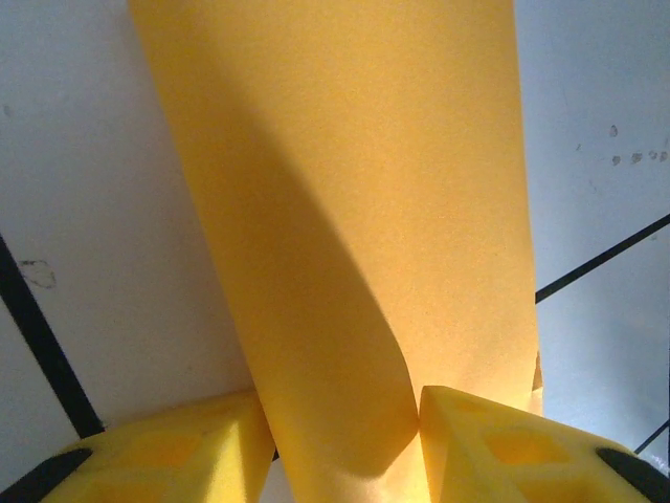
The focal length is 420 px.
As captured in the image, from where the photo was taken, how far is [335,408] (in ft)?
0.30

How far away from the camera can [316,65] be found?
8.0 centimetres

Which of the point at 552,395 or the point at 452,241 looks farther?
the point at 552,395

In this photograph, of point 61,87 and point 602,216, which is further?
point 602,216

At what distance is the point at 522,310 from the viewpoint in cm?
12.5

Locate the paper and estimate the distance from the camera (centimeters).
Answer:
(345, 210), 8.8 centimeters

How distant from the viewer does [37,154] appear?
0.213 feet

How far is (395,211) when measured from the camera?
0.309ft

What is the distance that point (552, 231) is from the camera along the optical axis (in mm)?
127

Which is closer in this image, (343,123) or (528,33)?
(343,123)

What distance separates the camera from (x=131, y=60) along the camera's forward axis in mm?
68

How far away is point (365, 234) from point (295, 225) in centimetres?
1.7

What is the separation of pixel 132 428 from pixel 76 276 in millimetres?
28

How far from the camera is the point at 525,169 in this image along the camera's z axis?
0.377ft

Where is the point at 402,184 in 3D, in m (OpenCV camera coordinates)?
(0.016, -0.016, 0.094)

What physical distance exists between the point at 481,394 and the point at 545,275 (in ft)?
0.14

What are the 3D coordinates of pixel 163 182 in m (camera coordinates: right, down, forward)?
(-0.030, -0.013, 0.074)
